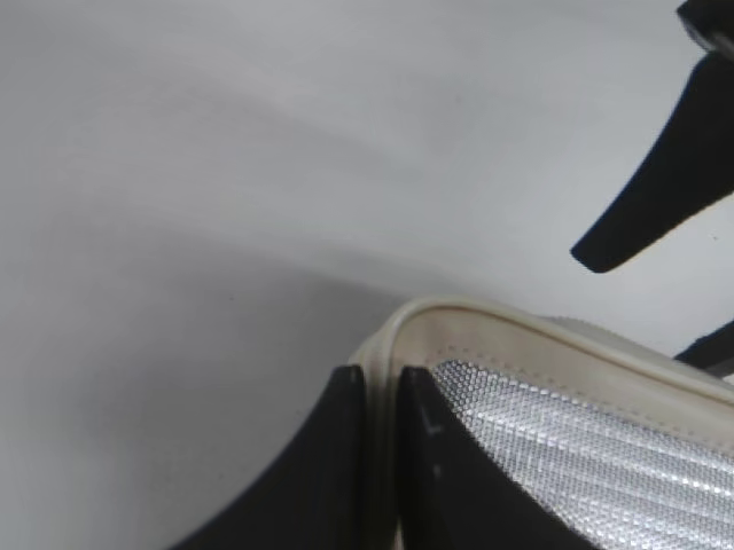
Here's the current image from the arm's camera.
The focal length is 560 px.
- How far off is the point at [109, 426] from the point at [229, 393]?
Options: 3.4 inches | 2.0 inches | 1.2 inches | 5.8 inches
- 2.0 inches
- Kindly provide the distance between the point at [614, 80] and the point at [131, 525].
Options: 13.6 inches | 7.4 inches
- 13.6 inches
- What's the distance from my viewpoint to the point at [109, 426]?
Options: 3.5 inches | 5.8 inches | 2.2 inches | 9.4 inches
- 9.4 inches
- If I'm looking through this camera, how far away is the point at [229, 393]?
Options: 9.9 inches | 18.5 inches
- 9.9 inches
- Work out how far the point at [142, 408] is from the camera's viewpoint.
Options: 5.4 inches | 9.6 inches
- 9.6 inches
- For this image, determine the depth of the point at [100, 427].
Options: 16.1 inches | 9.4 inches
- 9.4 inches
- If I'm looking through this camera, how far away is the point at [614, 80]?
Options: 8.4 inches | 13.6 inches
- 13.6 inches
